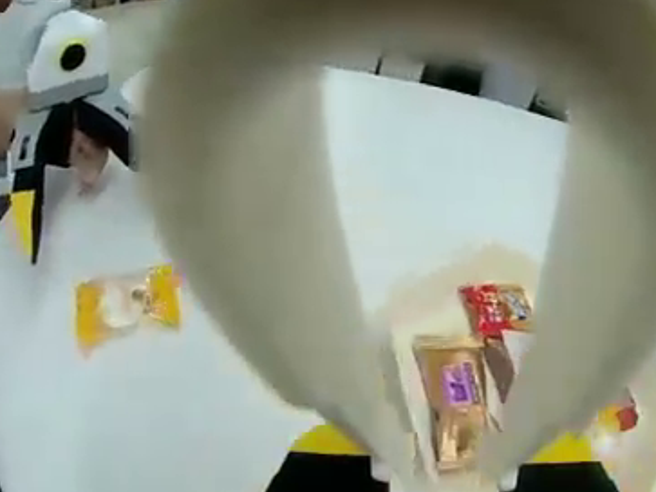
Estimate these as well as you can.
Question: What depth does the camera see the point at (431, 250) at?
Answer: approximately 0.305 metres

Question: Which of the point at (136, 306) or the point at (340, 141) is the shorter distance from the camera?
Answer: the point at (136, 306)

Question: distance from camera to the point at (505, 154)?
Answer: approximately 0.488 metres

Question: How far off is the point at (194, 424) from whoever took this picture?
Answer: approximately 0.178 metres

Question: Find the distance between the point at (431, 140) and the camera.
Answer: approximately 0.473 metres

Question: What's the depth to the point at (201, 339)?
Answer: approximately 0.217 metres

